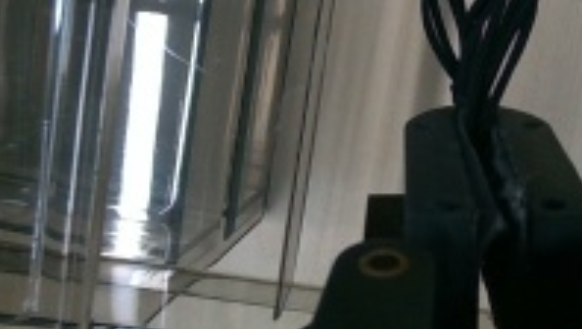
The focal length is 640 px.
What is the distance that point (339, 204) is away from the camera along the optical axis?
8.13 inches

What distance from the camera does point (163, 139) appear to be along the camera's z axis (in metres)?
0.212

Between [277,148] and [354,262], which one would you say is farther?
[277,148]

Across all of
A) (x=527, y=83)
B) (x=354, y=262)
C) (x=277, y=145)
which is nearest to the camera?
(x=354, y=262)

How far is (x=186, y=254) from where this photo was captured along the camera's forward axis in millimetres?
220

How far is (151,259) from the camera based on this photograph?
0.730 ft

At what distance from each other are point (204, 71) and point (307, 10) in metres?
0.037

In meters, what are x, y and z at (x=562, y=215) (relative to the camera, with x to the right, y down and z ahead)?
(0.033, 0.007, 0.075)

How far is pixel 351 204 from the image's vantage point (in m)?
0.205

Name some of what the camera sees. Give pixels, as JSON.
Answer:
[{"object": "smoked clear acrylic drawer box", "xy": [77, 101]}]

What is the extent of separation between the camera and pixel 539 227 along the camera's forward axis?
75 millimetres

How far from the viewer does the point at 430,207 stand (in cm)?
7.9

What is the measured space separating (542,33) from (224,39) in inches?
3.85

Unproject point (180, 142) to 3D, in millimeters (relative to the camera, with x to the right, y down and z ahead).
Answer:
(-33, -7, 212)

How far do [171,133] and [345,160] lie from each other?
0.180 feet

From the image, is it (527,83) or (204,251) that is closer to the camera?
(527,83)

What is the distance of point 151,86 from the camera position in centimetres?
20.9
